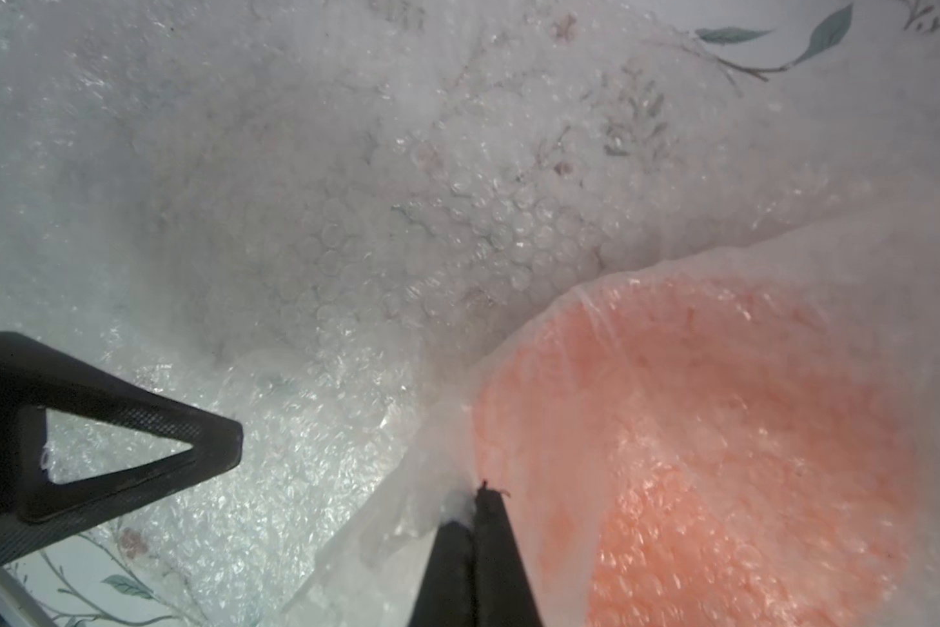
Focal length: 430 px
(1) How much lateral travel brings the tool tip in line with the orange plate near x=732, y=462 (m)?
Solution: right by 0.100
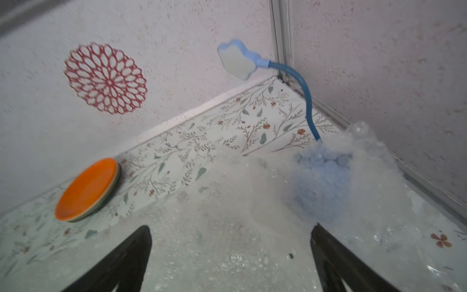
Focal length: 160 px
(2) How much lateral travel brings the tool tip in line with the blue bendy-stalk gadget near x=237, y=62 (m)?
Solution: right by 0.006
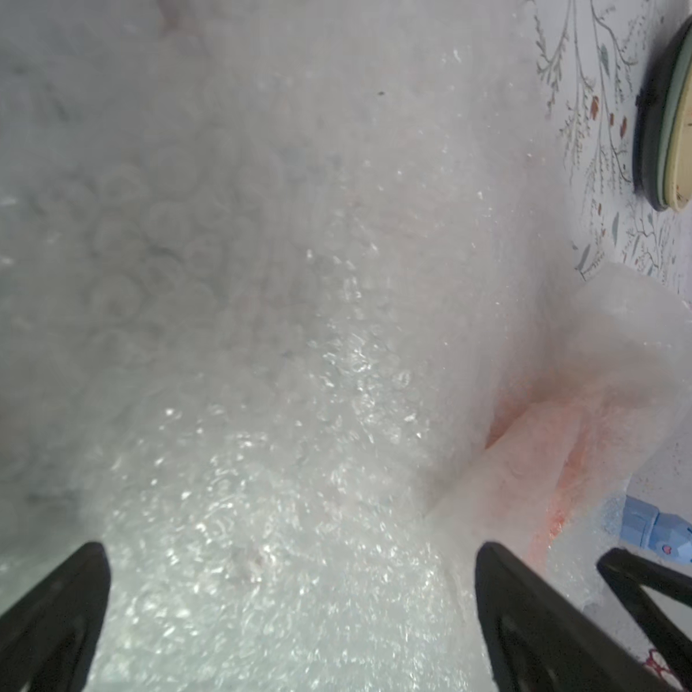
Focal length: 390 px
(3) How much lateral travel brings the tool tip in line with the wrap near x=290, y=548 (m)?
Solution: left by 0.004
